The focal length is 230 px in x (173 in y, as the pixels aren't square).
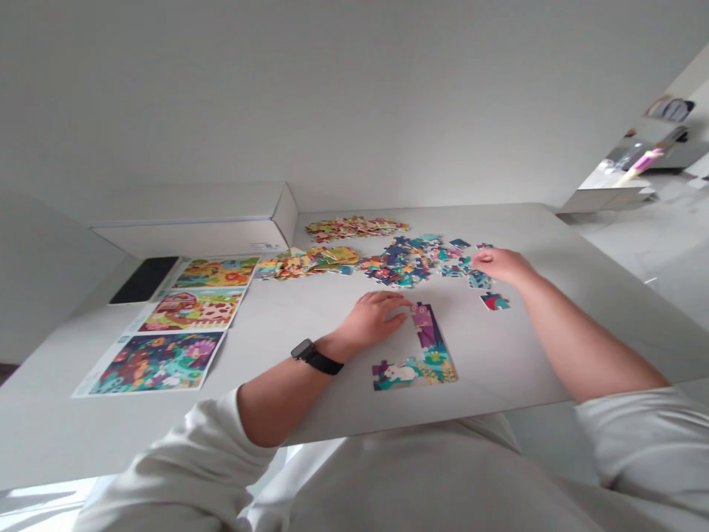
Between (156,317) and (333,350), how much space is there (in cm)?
40.5

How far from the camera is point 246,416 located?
28.3 centimetres

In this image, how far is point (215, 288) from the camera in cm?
56.1

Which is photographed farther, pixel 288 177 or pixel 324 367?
pixel 288 177

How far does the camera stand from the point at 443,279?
1.690ft

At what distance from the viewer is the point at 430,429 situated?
1.114 feet

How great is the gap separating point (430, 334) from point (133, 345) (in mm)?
542

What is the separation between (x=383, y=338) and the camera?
38.1cm

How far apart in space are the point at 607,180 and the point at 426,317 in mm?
2588

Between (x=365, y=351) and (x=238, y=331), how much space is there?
24.5 cm

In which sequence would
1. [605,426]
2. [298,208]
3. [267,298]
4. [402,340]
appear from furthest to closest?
1. [298,208]
2. [267,298]
3. [402,340]
4. [605,426]

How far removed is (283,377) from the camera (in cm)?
31.2

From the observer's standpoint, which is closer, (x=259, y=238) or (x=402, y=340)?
(x=402, y=340)

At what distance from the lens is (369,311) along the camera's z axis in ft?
1.283

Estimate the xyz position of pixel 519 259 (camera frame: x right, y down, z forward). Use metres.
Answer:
(0.307, -0.018, 0.390)

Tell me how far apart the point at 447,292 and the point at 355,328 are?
241 millimetres

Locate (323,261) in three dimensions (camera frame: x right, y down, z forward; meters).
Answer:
(-0.070, -0.014, 0.569)

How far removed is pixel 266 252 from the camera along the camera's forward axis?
0.626m

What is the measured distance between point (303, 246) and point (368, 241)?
6.76 inches

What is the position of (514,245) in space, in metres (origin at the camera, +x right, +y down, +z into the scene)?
(0.438, -0.074, 0.578)

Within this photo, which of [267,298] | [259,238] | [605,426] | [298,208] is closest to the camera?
[605,426]

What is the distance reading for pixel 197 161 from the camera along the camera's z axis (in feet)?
2.783

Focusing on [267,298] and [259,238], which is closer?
[267,298]
